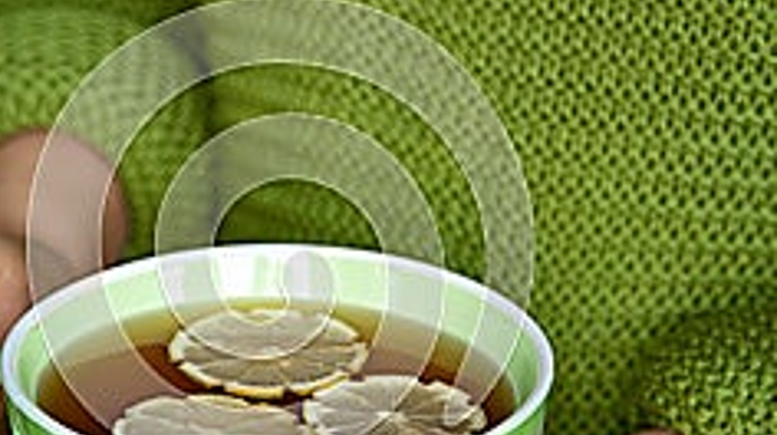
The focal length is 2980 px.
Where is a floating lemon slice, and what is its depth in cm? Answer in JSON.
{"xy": [215, 433], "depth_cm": 78.7}
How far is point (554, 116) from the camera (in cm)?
88.4
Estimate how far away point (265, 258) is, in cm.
87.2
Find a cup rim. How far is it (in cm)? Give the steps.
Position in the image: (271, 248)
Opposite edges: (1, 360), (548, 367)
Size in pixels = √((548 − 1)² + (367 − 360)²) = 547 px
Actual size ≈ 15.0 cm
Depth = focal length × actual size ÷ size in pixels = 2980 × 15.0 ÷ 547 = 81.7 cm
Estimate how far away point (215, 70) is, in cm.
98.0
